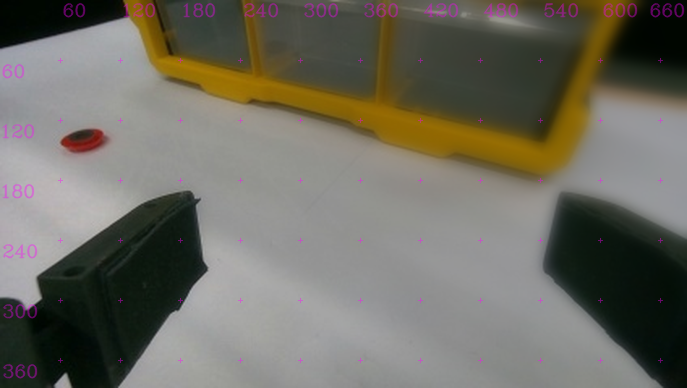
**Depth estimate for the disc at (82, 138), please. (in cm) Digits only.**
27.3

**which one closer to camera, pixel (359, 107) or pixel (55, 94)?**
pixel (359, 107)

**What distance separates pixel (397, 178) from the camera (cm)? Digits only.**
24.7

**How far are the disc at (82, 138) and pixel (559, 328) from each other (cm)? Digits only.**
34.0

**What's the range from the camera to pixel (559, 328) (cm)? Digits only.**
16.1

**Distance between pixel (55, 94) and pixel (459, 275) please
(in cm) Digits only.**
40.7

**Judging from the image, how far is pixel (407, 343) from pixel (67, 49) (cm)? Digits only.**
54.3

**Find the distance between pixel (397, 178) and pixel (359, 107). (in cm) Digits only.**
6.9

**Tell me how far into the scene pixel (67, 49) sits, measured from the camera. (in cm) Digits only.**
44.8

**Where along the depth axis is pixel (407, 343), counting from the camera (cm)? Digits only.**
15.5

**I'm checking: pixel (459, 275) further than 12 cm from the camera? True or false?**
True.

